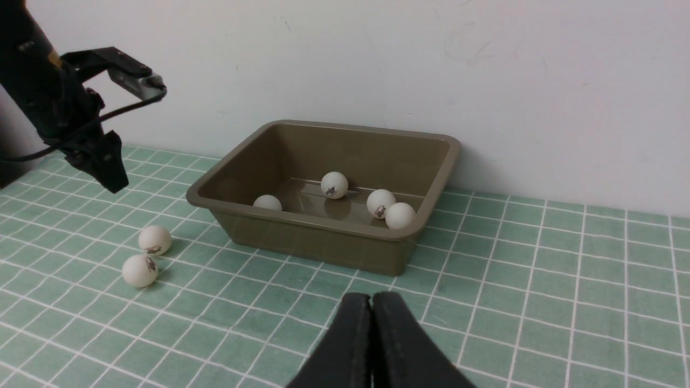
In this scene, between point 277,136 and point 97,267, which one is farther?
point 277,136

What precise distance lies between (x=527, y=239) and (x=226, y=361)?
0.386 m

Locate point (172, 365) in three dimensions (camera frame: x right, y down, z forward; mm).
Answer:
(-191, 170, 511)

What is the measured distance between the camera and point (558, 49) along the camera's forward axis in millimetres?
567

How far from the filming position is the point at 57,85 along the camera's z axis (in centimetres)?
45.3

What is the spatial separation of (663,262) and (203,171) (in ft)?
2.271

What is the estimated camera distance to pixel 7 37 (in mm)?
401

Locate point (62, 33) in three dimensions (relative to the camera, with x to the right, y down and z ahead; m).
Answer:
(-0.519, -0.300, 0.869)

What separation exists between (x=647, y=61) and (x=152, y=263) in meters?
0.625

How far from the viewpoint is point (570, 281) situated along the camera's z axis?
0.553 meters

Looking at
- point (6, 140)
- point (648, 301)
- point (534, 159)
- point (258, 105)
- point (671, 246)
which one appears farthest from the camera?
point (6, 140)

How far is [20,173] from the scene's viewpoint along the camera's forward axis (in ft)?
3.826

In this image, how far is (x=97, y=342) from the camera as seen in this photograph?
1.805 ft

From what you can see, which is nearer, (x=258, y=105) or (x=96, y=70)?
(x=96, y=70)

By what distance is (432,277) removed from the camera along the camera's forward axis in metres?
0.579

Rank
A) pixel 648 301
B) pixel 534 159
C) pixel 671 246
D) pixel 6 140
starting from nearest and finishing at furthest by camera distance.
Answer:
1. pixel 648 301
2. pixel 671 246
3. pixel 534 159
4. pixel 6 140

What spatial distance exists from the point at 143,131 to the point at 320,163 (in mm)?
403

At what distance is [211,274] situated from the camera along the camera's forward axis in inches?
24.58

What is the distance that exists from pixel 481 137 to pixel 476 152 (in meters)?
0.025

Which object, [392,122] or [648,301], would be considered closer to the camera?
[648,301]

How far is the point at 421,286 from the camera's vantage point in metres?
0.569

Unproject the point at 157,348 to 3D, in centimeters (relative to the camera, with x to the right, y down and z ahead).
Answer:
(-21.5, 15.8, 53.3)

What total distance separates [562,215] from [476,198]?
11.6cm
